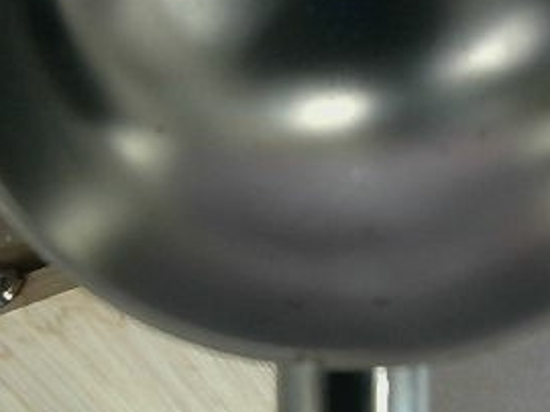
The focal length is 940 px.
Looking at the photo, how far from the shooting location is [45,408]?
1.018ft

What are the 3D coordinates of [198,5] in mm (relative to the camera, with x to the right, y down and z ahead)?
(-7, -20, 92)

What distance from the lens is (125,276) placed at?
104 mm

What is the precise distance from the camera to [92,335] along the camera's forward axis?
11.27 inches

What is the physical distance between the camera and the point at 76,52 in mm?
97

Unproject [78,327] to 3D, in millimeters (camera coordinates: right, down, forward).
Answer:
(-59, 37, 284)

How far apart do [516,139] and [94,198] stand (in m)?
0.045

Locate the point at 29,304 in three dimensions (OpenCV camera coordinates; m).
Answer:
(-0.073, 0.029, 0.279)

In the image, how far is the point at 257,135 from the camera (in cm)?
9.4

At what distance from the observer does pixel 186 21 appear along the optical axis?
0.093 meters

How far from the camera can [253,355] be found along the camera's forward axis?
103mm

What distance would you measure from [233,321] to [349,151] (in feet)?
0.074

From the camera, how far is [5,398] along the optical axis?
307 mm

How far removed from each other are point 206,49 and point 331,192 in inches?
0.74

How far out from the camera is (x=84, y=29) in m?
0.096

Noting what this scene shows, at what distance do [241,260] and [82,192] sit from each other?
19mm

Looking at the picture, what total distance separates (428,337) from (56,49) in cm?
4.9

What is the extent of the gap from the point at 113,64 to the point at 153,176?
1.2cm
